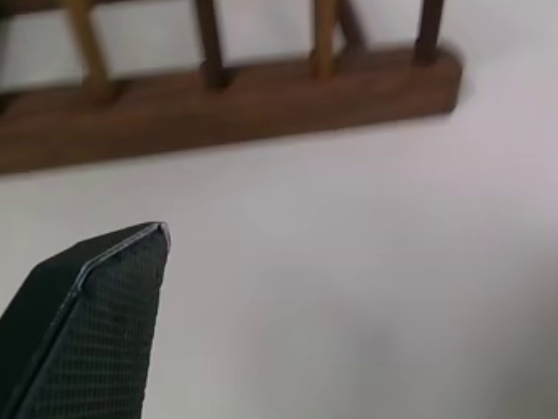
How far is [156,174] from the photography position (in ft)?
0.751

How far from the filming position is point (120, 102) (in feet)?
0.734

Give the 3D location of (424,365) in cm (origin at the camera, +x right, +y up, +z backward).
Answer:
(3.9, -4.2, -17.2)

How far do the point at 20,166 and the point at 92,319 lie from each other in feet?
0.565

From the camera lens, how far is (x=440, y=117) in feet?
0.771

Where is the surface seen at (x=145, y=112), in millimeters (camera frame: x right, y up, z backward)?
(-44, 32, -222)

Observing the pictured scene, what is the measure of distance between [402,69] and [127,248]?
0.529 feet

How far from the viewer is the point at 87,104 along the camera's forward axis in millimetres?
222

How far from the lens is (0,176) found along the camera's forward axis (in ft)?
0.764

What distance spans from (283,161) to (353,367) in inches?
3.22

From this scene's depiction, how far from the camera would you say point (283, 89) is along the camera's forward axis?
225mm

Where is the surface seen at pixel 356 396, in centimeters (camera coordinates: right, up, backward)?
(2.1, -4.9, -16.9)

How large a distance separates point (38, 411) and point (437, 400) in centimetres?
12.5

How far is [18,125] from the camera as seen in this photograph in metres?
0.219

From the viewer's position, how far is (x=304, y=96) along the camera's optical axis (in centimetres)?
22.5

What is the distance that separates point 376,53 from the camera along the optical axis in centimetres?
23.0
